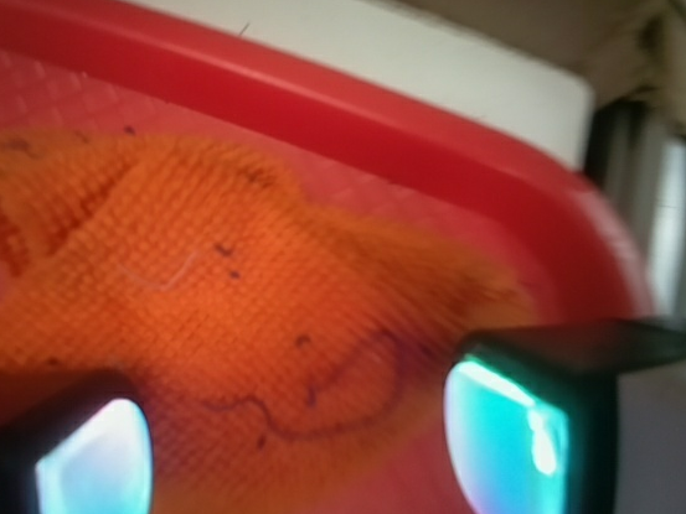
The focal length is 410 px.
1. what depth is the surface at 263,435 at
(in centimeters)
Close to 10.5 cm.
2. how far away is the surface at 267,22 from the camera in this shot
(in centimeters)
It's about 12.4 cm away.
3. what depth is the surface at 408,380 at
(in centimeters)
11.4 cm.
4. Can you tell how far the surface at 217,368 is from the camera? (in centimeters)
Roughly 10.0 cm from the viewpoint.
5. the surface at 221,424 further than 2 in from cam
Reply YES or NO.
YES
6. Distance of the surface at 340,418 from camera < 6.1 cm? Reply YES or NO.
NO
